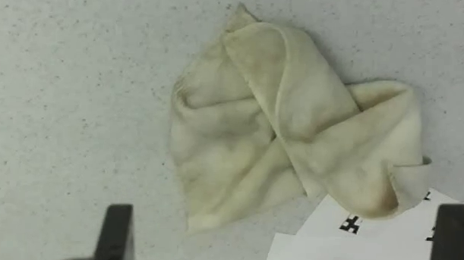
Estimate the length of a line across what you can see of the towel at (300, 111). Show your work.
Real size ≈ 18.7 cm
Edge pixels: (170, 122), (418, 102)
Size in pixels = √((418 − 170)² + (122 − 102)²) = 249 px
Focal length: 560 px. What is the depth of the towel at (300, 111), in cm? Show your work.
Depth = focal length × real size / size in pixels = 560 × 18.7 / 249 = 42.1 cm
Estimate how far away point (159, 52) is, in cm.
38.8
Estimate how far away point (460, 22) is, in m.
0.387
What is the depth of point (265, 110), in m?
0.398
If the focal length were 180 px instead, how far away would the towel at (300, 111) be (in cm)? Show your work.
Depth = focal length × real size / size in pixels = 180 × 18.7 / 249 = 13.5 cm
